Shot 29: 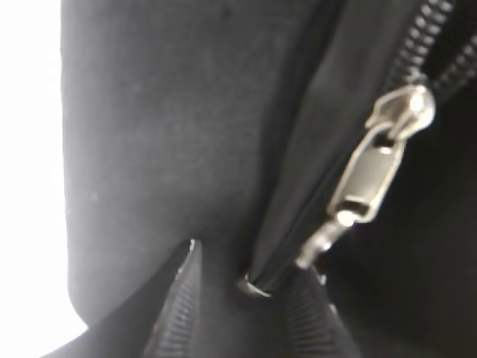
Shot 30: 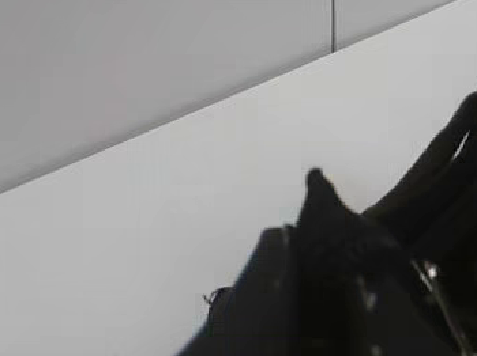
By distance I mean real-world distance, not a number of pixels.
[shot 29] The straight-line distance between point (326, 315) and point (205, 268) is two inches.
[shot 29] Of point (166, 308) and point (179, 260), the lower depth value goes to point (166, 308).
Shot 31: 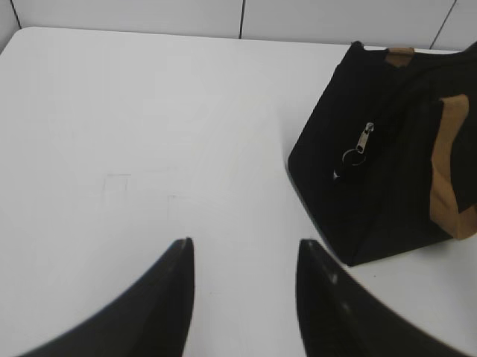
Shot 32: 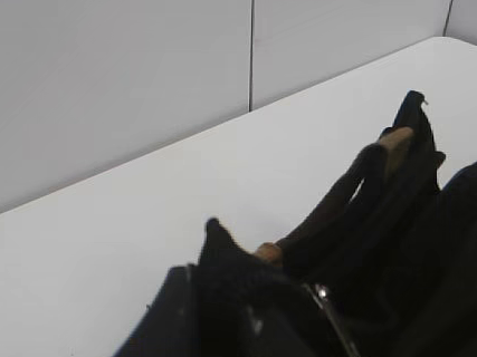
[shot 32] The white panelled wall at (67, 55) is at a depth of eighteen inches.
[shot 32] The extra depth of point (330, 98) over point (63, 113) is six inches.
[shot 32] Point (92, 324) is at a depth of sixteen inches.
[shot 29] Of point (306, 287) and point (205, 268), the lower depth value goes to point (306, 287).
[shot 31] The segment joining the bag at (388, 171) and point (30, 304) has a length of fourteen inches.
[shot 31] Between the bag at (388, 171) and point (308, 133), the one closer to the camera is the bag at (388, 171).
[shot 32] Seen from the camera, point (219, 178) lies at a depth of twenty-one inches.
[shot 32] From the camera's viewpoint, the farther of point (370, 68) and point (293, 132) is point (370, 68).
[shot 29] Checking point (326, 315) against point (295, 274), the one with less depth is point (326, 315).
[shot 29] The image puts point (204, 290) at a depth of five inches.
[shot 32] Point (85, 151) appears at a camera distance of twenty-one inches.
